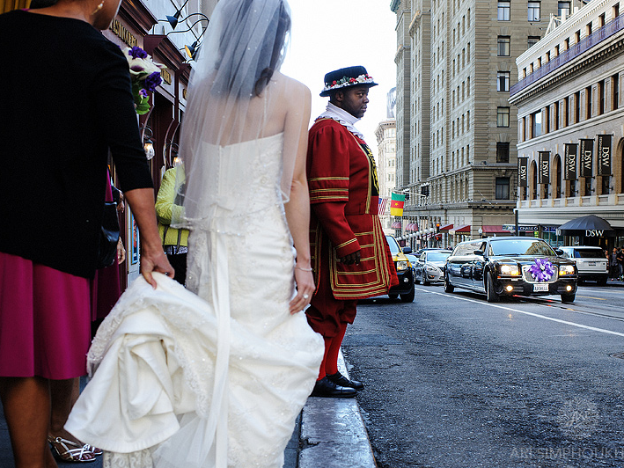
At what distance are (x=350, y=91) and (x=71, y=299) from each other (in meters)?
3.02

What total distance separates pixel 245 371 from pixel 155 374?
13.1 inches

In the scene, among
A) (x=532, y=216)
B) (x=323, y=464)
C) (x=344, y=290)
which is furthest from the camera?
(x=532, y=216)

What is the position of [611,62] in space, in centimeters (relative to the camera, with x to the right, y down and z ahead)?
(1793, -1026, 3958)

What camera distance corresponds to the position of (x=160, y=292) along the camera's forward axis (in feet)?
7.47

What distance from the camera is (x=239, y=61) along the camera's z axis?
2.63 metres

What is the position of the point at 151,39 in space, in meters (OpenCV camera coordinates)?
(-2.62, -3.19, 10.73)

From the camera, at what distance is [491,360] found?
6266 millimetres

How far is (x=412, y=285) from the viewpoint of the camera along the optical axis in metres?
14.3

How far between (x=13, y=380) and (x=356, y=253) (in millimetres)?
2529

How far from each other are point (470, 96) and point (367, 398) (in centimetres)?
6329

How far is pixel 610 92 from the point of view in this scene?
39.8 meters

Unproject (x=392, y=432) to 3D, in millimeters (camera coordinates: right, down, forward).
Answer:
(483, 1197, 3969)

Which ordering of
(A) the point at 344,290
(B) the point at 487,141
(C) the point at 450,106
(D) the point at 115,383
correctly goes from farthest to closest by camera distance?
(C) the point at 450,106, (B) the point at 487,141, (A) the point at 344,290, (D) the point at 115,383

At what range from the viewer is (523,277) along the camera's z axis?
1412 cm

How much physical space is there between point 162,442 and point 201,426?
0.48ft

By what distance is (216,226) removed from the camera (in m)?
2.55

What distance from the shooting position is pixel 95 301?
138 inches

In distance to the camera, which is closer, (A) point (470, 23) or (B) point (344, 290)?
(B) point (344, 290)

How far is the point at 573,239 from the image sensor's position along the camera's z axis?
1713 inches

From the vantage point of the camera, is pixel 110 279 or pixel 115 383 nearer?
pixel 115 383

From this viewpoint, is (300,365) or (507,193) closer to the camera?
(300,365)

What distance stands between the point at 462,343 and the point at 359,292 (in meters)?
3.34
